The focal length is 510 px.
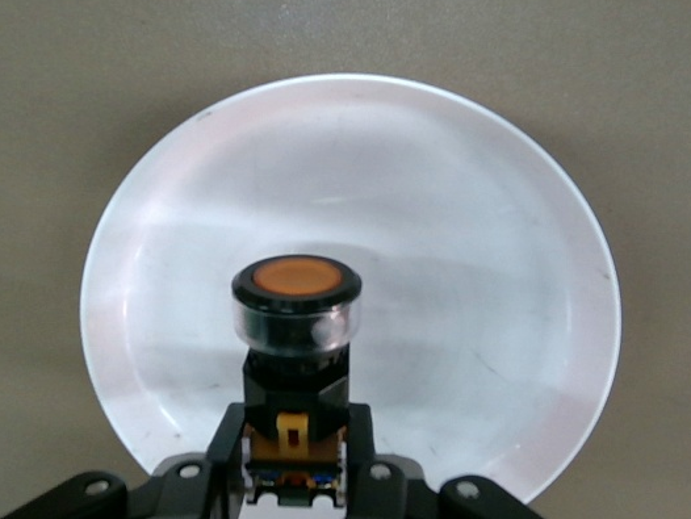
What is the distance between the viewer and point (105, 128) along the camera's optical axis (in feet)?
0.572

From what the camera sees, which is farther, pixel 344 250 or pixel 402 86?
pixel 344 250

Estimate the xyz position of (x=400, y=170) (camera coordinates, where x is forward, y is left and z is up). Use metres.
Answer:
(0.170, -0.018, 0.030)

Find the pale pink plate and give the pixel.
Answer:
[502, 262]

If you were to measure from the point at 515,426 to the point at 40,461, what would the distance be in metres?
0.204

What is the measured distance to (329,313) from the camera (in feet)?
0.419

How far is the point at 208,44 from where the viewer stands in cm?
16.4

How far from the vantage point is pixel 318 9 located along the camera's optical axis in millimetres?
159

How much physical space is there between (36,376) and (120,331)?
5.4 centimetres

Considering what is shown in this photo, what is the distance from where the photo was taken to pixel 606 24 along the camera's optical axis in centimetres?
15.7

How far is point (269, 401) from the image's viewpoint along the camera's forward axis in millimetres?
134

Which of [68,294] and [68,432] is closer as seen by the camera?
[68,294]

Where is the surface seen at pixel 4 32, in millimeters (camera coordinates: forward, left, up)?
(165, 115, 76)

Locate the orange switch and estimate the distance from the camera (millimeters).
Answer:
(296, 327), 127 millimeters

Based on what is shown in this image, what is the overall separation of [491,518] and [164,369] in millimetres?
139

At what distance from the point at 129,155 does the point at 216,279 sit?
0.054 m

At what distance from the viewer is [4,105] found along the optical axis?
0.569ft

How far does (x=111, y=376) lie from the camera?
189 millimetres

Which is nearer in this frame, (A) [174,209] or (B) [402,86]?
(B) [402,86]
